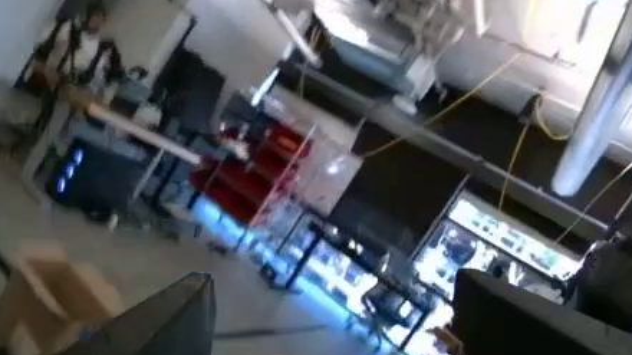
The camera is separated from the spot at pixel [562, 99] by 4.34 m.
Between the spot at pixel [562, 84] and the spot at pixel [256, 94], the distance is 3.12 m.
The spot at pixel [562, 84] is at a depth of 4.13 m.
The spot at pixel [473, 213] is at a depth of 4.73 m.
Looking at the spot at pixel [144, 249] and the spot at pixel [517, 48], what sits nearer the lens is the spot at pixel [144, 249].
